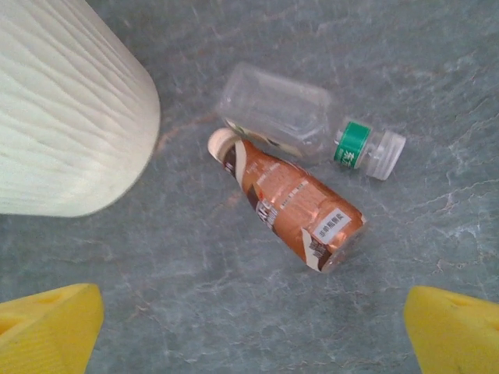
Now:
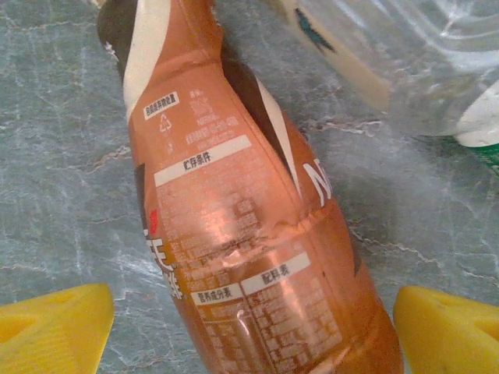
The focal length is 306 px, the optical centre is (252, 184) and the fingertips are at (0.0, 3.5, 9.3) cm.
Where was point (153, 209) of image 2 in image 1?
[259, 192]
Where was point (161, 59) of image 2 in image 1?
[247, 157]
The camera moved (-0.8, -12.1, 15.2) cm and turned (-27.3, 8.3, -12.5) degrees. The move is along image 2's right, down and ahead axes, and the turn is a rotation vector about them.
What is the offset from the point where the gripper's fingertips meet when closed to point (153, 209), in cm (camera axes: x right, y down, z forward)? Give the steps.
Match in image 1: (259, 192)
Lens distortion: small
With the camera's turn undone = (259, 192) rotated by (27.3, -8.3, 12.5) degrees = (228, 33)
Shift in y = 33 - 209 = -176 px
Pixels from centre = 33 - 184 = -151 px
Depth = (focal length * move down - pixels from centre * move ahead) / shift = (306 * (-12.1) - (-151) * 15.2) / (-176) = (-3702.6 - (-2295.2)) / (-176) = -1407.4 / (-176) = 8.0 cm
Right of the camera = (x - centre x) * depth / focal length = (153 - 252) * 8.0 / 306 = -2.6 cm
Down from the camera = (y - centre y) * depth / focal length = (209 - 184) * 8.0 / 306 = 0.7 cm
From the fingertips = (right, down, depth) - fingertips = (-2.6, 0.7, 8.0) - (0.0, 3.5, 9.3) = (-2.6, -2.8, -1.3) cm
Would the fingertips close on that exact spot? no
